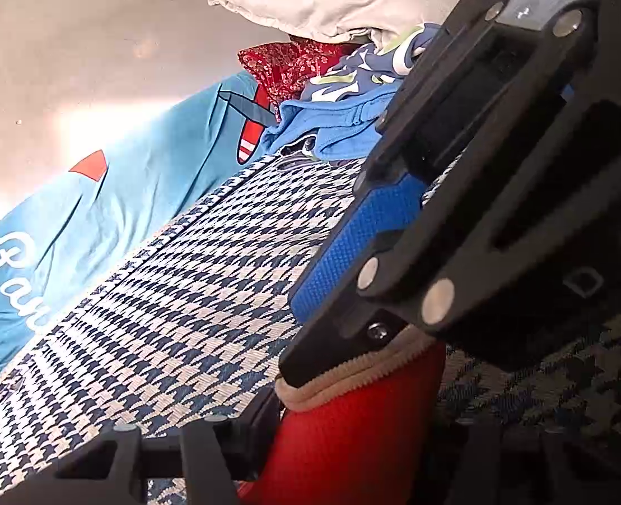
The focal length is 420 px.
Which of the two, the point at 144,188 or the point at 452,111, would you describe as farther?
the point at 144,188

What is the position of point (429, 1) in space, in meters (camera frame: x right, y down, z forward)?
(0.121, -0.277, 0.378)

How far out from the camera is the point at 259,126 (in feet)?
2.266

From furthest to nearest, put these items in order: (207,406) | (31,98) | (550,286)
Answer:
(31,98), (207,406), (550,286)

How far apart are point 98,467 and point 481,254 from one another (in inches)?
3.60

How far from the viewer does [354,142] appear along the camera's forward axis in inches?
17.34

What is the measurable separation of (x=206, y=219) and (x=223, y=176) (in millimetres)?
143

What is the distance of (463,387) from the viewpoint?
0.151 m

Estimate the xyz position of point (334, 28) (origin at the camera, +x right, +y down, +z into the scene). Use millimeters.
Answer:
(24, -272, 449)

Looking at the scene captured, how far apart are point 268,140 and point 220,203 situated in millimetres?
107

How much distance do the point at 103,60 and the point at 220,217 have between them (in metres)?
0.409

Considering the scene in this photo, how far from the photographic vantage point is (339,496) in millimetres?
80

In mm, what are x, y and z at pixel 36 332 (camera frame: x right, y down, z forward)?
(-357, 91, 443)

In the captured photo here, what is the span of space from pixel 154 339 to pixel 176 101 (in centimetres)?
53.5

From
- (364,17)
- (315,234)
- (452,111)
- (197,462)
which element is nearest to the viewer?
(197,462)

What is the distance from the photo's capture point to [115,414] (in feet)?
0.805

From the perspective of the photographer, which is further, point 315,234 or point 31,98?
point 31,98

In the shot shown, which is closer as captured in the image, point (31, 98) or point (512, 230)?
point (512, 230)

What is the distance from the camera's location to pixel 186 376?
24.6cm

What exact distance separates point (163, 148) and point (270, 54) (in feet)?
0.881

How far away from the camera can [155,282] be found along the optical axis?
1.354ft

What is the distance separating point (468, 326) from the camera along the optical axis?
59mm

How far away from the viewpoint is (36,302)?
454mm
